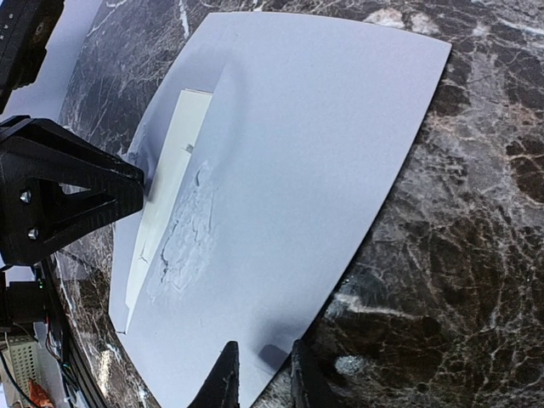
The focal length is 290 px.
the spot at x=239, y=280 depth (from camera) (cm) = 11.0
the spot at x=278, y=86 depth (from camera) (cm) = 10.7
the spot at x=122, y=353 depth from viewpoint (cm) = 18.2
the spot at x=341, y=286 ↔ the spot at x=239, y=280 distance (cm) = 4.1
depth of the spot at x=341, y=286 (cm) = 8.8
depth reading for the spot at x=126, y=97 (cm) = 20.3
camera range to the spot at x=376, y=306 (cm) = 8.0
